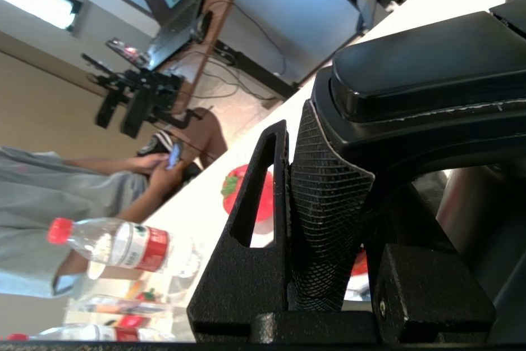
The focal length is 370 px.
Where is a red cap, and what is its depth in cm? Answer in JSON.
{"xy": [62, 226], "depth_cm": 46.8}
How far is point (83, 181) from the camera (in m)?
1.09
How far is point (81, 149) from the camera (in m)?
2.46
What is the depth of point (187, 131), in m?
1.21
